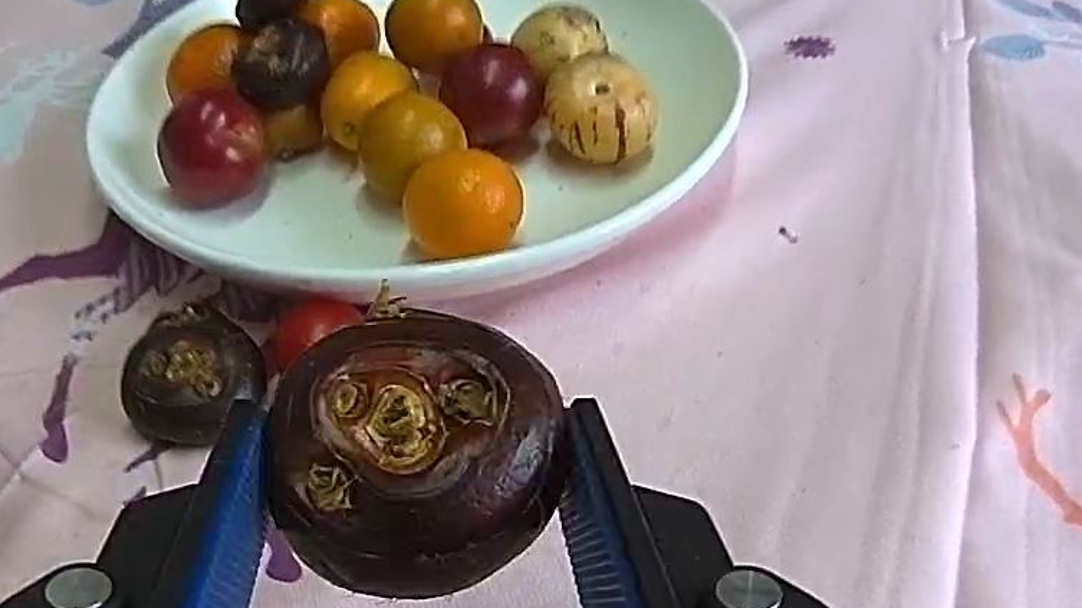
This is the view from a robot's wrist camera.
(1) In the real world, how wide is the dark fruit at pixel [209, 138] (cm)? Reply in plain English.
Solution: The span of the dark fruit at pixel [209, 138] from edge to edge is 3.9 centimetres.
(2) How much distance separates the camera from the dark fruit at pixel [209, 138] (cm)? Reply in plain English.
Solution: As far as I can tell, the dark fruit at pixel [209, 138] is 30.1 centimetres from the camera.
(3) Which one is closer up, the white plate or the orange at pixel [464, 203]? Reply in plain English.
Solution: Between the white plate and the orange at pixel [464, 203], the one closer to the camera is the orange.
